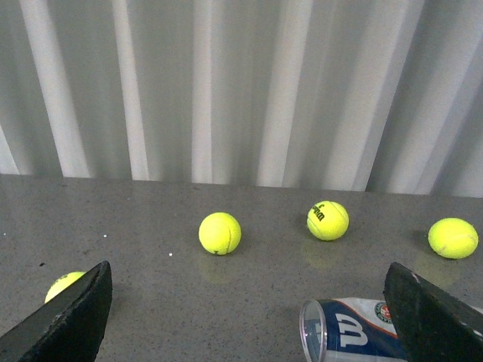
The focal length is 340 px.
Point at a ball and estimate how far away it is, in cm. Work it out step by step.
Location: (453, 238)
Edge pixels: (453, 218), (453, 258)
Apparent span = 258 - 218 = 40 px
Actual span ≈ 6.6 cm
Distance = focal length · actual span / apparent span = 340 · 6.6 / 40 = 56.1 cm
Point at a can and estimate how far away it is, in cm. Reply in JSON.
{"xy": [348, 334], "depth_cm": 33.9}
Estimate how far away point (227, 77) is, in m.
0.630
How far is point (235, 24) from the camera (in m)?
0.585
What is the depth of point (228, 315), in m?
0.438
